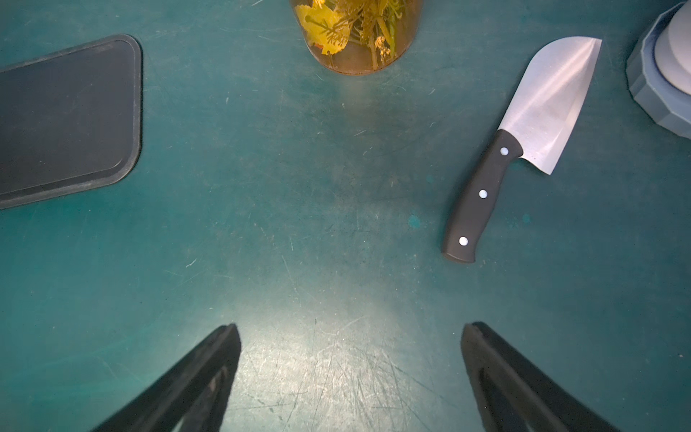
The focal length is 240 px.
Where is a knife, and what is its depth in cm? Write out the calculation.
Position in the image: (541, 116)
Edges: (495, 133), (555, 165)
Span in the image = sqrt((555 - 495)**2 + (165 - 133)**2) = 68 px
Actual span ~ 6.7 cm
Depth = focal length * actual span / span in the image = 240 * 6.7 / 68 = 23.6 cm
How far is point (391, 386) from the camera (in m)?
0.232
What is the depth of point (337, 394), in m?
0.236
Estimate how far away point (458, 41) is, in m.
0.287
